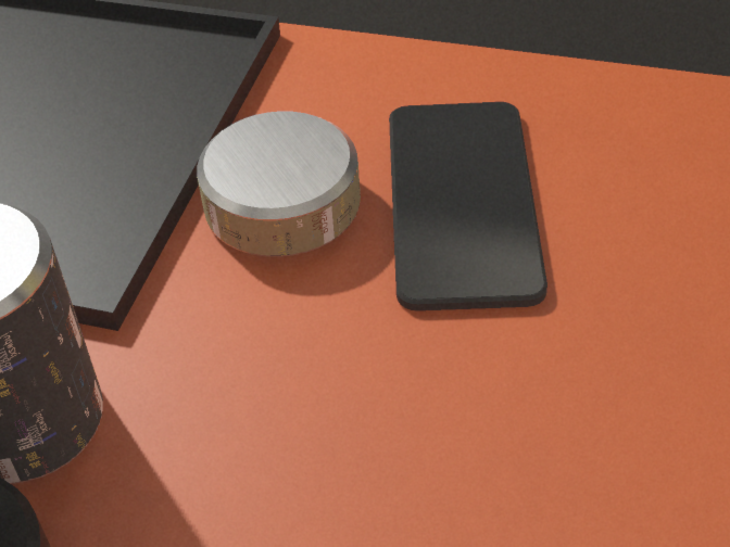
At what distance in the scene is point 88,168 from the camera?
2.171 feet

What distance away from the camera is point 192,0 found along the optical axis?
1155 millimetres

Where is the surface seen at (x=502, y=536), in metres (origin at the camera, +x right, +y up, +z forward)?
(0.058, -0.111, 0.493)

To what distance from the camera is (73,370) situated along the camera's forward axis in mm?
500

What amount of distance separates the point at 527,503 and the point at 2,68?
0.44 meters

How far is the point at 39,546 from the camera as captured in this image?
0.46 m

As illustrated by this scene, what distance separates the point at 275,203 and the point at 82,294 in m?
0.11

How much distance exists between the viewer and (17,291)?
45.2 centimetres

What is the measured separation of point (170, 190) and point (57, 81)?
144 mm

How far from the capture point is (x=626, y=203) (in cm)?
62.8

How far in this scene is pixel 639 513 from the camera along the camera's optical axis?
49.8cm

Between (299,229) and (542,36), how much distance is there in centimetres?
55.8

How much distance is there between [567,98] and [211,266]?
23.7 cm

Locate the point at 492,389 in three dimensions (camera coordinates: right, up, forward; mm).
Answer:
(59, -54, 546)

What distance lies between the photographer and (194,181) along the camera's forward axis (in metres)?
0.65

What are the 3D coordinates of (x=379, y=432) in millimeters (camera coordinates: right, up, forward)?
(7, -72, 532)

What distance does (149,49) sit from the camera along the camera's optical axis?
738mm
